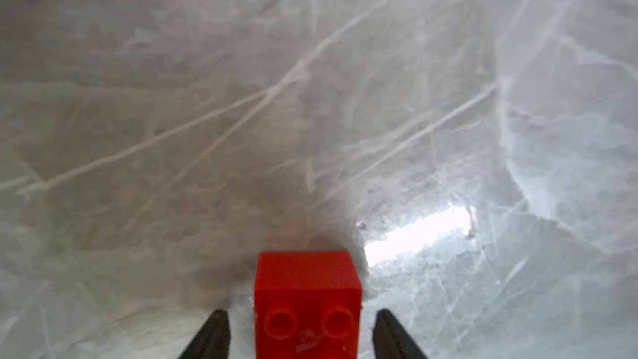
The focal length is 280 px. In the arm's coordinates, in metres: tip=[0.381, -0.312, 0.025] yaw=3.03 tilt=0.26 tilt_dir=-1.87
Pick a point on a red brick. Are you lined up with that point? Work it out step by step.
Red brick: pixel (308, 338)
Where the gripper would land: (300, 329)
Error right in the image ≈ 0.002 m
Error up in the image ≈ 0.005 m, ignoring height (the point only appears below the landing spot because of the viewpoint)
Image right, in the arm's axes = (cos(yaw), sin(yaw)) = (cos(3.03), sin(3.03)) = (-0.994, 0.111)
Image up, in the arm's axes = (-sin(yaw), cos(yaw)) = (-0.111, -0.994)
Move = error right · image right + error up · image up = 0.002 · (-0.994, 0.111) + 0.005 · (-0.111, -0.994) = (-0.003, -0.005) m
Target = tip + move = (0.381, -0.312) + (-0.003, -0.005) = (0.378, -0.317) m
Distance to move = √((-0.003)² + (-0.005)²) = 0.006 m
Lined up (within 0.02 m)? 0.006 < 0.02, so yes
